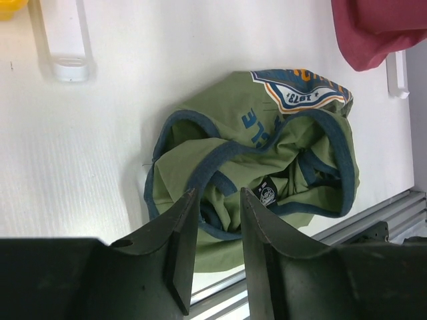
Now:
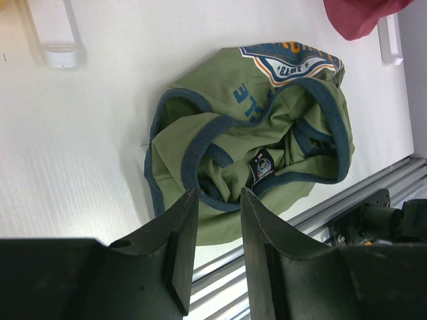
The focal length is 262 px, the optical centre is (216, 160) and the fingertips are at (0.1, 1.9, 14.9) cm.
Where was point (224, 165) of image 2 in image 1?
[227, 193]
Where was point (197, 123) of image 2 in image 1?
[204, 148]
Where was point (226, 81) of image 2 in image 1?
[235, 105]
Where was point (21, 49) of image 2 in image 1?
[29, 59]
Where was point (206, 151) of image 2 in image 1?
[210, 179]
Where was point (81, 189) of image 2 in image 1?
[76, 207]
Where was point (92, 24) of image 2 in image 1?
[105, 38]
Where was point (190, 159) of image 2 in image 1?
[194, 185]
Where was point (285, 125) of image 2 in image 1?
[291, 153]
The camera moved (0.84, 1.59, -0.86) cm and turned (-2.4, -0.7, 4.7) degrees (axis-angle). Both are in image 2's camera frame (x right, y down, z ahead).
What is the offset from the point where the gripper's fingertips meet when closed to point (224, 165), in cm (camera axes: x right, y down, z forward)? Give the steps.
In image 1: (227, 193)
Lens distortion: small
Corrected for the turn = (227, 193) rotated by (2.4, 0.7, -4.7) degrees = (232, 181)
Shift in y = 181 − 165 = 16 px
Pixels from centre = 181 − 160 = 21 px
Depth = (focal length × move down − pixels from centre × move ahead) ÷ shift = (262 × 1.59 − 21 × (-0.86)) ÷ 16 = (416.58 − (-18.06)) ÷ 16 = 434.64 ÷ 16 = 27.2 cm
Right of the camera = (x − centre x) × depth ÷ focal length = (224 − 216) × 27.2 ÷ 262 = 0.8 cm
Down from the camera = (y − centre y) × depth ÷ focal length = (165 − 160) × 27.2 ÷ 262 = 0.5 cm
From the fingertips = (right, down, depth) − fingertips = (0.8, 0.5, 27.2) − (0.1, 1.9, 14.9) = (0.7, -1.4, 12.3) cm
Would closing now pinch that exact spot? no
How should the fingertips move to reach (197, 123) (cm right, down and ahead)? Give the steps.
In image 1: (204, 148)
Lens distortion: small
Corrected for the turn = (204, 148) rotated by (2.4, 0.7, -4.7) degrees = (206, 138)
Shift in y = 138 − 123 = 15 px
Pixels from centre = 138 − 160 = -22 px
Depth = (focal length × move down − pixels from centre × move ahead) ÷ shift = (262 × 1.59 − (-22) × (-0.86)) ÷ 15 = (416.58 − 18.92) ÷ 15 = 397.66 ÷ 15 = 26.5 cm
Right of the camera = (x − centre x) × depth ÷ focal length = (197 − 216) × 26.5 ÷ 262 = -1.9 cm
Down from the camera = (y − centre y) × depth ÷ focal length = (123 − 160) × 26.5 ÷ 262 = -3.7 cm
From the fingertips = (right, down, depth) − fingertips = (-1.9, -3.7, 26.5) − (0.1, 1.9, 14.9) = (-2.0, -5.6, 11.6) cm
Would closing now pinch that exact spot? no
